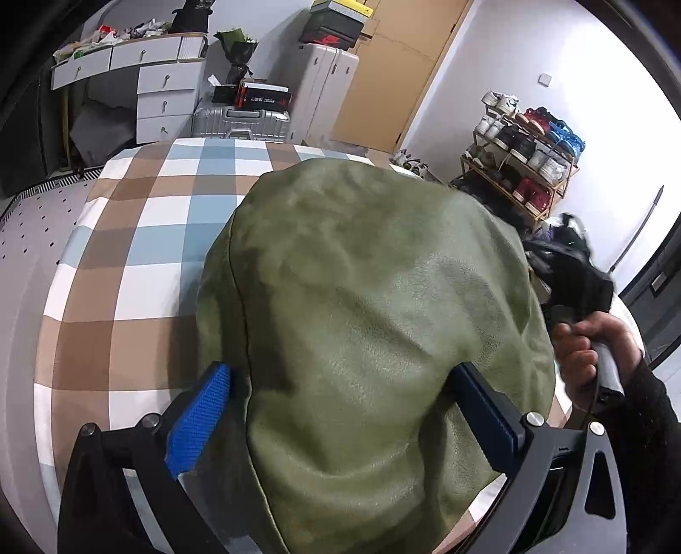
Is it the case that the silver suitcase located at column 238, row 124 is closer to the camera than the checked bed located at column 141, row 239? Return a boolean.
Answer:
false
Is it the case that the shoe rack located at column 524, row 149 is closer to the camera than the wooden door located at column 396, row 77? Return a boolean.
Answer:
true
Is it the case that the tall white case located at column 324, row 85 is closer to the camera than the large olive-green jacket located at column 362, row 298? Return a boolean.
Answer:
false
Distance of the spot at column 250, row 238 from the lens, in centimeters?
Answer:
Around 12.3cm.
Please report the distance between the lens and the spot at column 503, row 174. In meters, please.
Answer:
It's roughly 1.153m from the lens.
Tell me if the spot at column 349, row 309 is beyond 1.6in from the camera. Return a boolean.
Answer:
true
